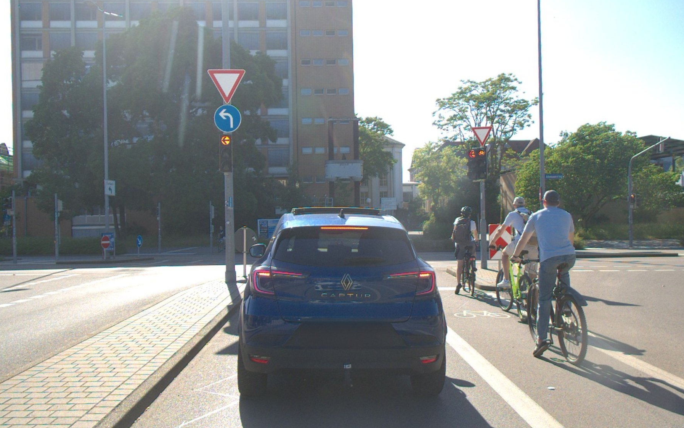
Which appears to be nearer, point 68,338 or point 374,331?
point 374,331

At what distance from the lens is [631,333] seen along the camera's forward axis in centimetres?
829

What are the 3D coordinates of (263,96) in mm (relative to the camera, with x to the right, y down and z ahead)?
(-7007, -10000, 54960)

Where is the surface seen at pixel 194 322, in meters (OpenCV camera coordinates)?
(-1.98, 1.39, 8.24)

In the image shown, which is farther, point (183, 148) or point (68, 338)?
point (183, 148)

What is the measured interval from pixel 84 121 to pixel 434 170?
4167 cm

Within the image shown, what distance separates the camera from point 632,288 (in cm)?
1322

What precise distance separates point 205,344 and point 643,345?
5342 millimetres

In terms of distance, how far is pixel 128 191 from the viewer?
51262 millimetres

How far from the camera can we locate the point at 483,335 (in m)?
8.12

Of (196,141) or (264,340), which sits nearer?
(264,340)

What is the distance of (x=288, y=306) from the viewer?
4.89 meters

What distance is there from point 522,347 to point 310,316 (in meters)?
3.66

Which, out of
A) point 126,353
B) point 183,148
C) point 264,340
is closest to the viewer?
point 264,340

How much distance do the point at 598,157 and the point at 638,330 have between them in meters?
37.3

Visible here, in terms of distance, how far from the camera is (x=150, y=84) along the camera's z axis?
49857 mm

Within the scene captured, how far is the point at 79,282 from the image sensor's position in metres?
16.6

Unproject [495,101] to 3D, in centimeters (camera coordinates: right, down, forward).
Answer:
(1681, -1171, 6745)

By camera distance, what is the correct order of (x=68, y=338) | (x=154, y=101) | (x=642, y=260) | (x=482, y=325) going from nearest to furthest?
(x=68, y=338), (x=482, y=325), (x=642, y=260), (x=154, y=101)

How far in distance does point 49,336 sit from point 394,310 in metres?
5.47

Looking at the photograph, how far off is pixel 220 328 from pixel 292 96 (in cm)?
7301

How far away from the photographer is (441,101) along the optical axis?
6900 cm

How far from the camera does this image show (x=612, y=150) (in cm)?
4176
